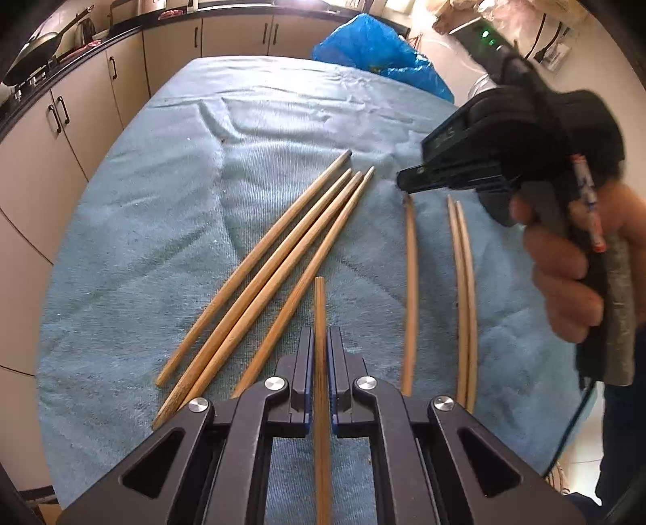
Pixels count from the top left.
In camera coordinates, the spot at pixel (x=147, y=434) has a depth of 88 mm.
Relative to the camera, the spot at pixel (x=375, y=187) sits at a depth of 210 mm.
The image puts the spot at pixel (x=297, y=480) at a depth of 98 mm.
Of the spot at pixel (x=158, y=326) and the spot at pixel (x=258, y=254), nearest the camera position is the spot at pixel (x=158, y=326).
The estimated depth of the spot at pixel (x=211, y=120) from the camera is 210 mm.
